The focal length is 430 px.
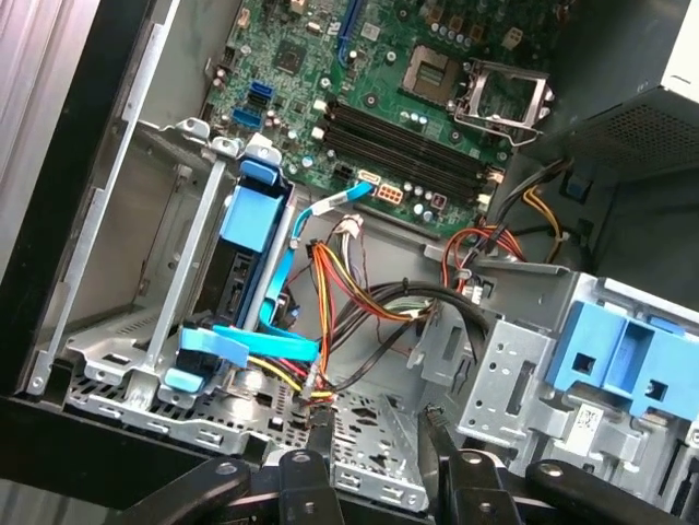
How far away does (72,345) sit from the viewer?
0.21 m

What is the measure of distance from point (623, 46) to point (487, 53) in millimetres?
114

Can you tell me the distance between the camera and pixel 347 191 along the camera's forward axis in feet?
1.01

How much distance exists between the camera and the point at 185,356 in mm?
208

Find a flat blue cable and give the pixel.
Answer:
(251, 341)

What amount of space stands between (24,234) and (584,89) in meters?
0.34

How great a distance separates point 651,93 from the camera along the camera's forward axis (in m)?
0.23

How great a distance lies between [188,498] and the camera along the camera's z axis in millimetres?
89

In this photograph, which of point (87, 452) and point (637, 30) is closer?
point (87, 452)

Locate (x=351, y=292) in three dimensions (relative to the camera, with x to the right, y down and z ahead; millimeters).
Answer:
(1, 17, 296)

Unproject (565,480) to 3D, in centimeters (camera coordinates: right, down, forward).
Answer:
(4.9, 4.9, 9.8)

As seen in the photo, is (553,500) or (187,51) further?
(187,51)

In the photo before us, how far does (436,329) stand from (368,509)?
0.15 meters

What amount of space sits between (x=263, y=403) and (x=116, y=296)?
0.13 m

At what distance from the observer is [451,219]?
36.7 centimetres

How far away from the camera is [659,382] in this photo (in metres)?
0.22

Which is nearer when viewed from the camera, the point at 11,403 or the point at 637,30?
the point at 11,403

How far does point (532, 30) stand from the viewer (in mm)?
364
